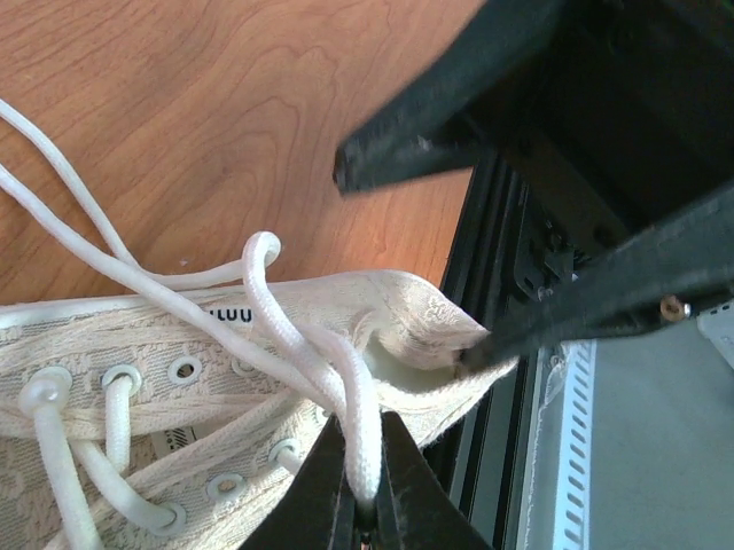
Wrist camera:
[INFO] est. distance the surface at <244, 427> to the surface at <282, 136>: 17.2 cm
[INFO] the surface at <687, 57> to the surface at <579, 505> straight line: 29.0 cm
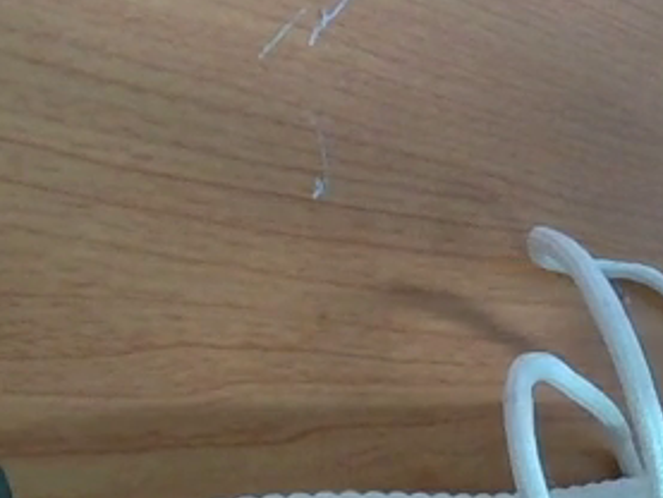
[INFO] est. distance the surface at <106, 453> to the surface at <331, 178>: 7.1 cm
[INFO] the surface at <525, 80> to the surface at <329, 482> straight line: 11.4 cm
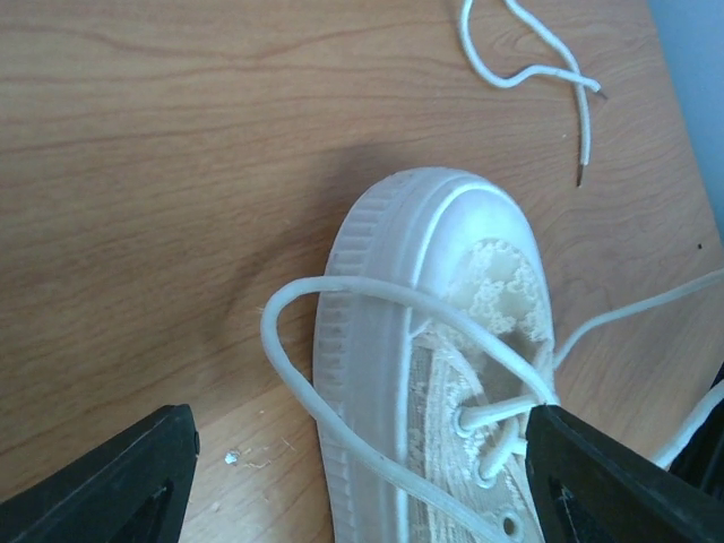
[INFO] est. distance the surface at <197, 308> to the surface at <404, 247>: 6.9 cm
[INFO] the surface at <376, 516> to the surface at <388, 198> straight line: 10.2 cm
